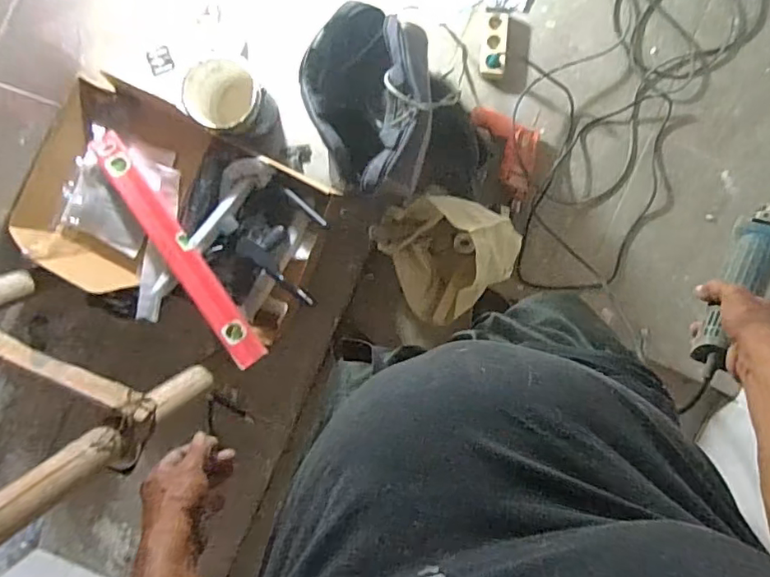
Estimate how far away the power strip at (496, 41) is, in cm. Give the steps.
Endpoints: (496, 11), (491, 80)
True size ≈ 16.5 cm
Apparent size = √((496 − 491)² + (80 − 11)²) = 69 px
Focal length ≈ 540 px
Depth = focal length × true size ÷ apparent size = 540 × 16.5 ÷ 69 = 129.1 cm
